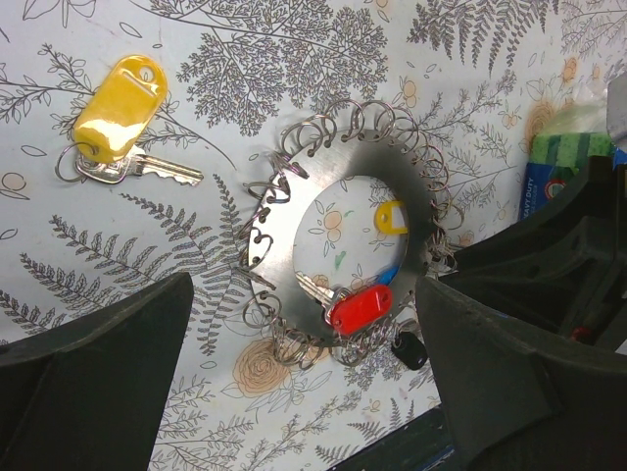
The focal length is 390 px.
**Distance from camera: which is greater, the larger yellow key at (118, 108) or the spot at (557, 249)? Use a full sentence.**
Of the larger yellow key at (118, 108) and the spot at (557, 249), the more distant from the viewpoint is the spot at (557, 249).

**Quick one: depth of the spot at (87, 104), in centimetres? Use a full sentence.**
The camera sees the spot at (87, 104) at a depth of 15.4 cm.

**Range to the spot at (577, 294), in centimetres? Use a full sentence.**
Measured from the camera, the spot at (577, 294) is 19.7 cm away.

**The spot at (533, 322) further away than the spot at (592, 264)?**
yep

**Camera distance of the spot at (132, 410), in centimetres? Tell me briefly.**
The spot at (132, 410) sits 10.1 cm from the camera.

**Less than 10 cm from the camera: is that where the spot at (383, 386) is?**
nope

